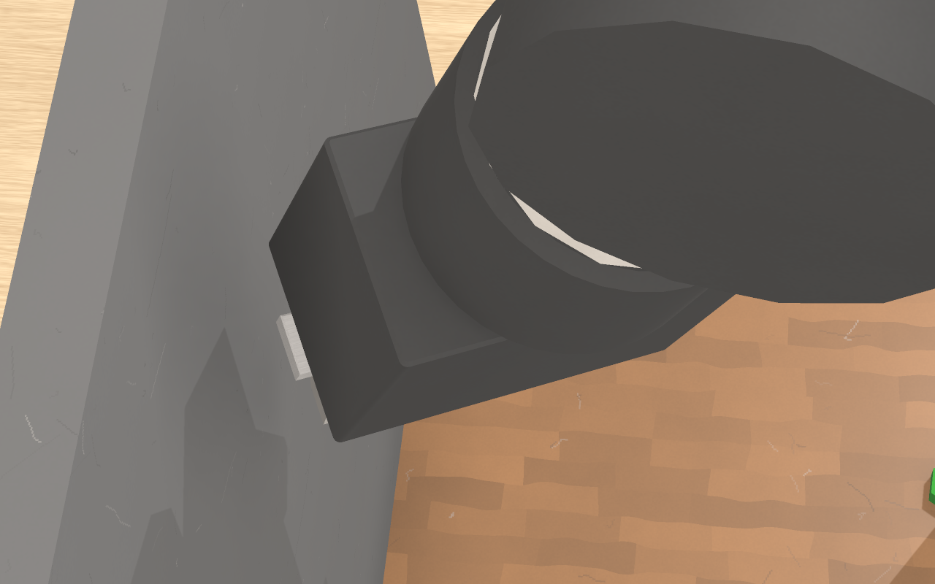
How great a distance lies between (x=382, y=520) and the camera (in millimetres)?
706

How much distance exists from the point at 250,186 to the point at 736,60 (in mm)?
248

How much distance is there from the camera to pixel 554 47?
27.1 centimetres

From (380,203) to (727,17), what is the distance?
155 millimetres

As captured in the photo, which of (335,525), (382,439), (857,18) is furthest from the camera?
(382,439)

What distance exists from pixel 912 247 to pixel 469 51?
10.5 centimetres

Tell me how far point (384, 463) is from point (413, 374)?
1.004 ft

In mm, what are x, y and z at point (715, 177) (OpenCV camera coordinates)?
(36, -17, 291)

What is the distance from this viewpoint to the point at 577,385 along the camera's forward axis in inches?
29.13

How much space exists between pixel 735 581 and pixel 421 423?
0.13 metres

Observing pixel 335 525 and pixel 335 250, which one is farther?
pixel 335 525

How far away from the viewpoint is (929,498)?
2.314ft

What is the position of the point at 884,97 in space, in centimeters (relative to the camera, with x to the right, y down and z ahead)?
(5.4, -2.5, 25.9)

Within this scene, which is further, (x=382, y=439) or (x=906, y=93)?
(x=382, y=439)

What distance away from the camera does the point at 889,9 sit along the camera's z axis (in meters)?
0.26

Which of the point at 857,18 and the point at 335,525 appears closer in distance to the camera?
the point at 857,18

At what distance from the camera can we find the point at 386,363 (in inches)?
15.76

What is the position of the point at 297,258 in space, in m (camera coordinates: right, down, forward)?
(-0.038, -0.007, 0.439)

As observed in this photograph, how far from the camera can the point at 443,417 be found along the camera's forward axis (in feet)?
2.43

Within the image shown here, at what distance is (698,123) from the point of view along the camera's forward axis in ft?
0.91

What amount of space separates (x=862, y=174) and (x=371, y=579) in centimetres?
43.8

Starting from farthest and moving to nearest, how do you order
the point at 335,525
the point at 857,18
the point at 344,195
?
the point at 335,525, the point at 344,195, the point at 857,18

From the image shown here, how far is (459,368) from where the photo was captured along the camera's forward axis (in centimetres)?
41.2
